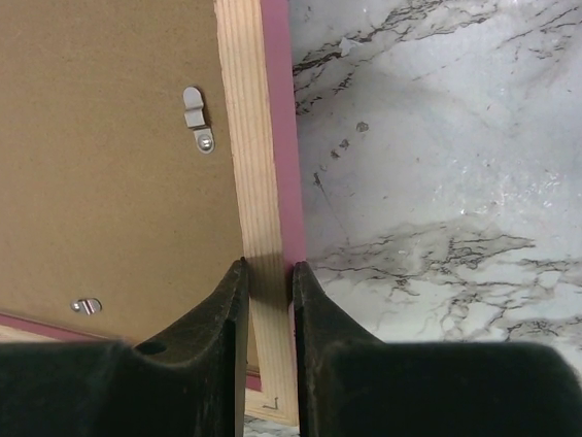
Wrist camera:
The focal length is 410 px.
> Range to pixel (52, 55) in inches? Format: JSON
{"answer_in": 6.4}
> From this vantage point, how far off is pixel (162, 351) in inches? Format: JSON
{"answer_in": 2.8}
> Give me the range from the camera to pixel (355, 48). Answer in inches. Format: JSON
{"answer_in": 7.2}
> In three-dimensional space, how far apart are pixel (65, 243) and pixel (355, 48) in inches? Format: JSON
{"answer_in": 6.5}
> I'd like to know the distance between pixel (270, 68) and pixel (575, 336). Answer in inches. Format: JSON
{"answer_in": 8.1}
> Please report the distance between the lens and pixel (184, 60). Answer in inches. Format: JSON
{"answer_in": 5.6}
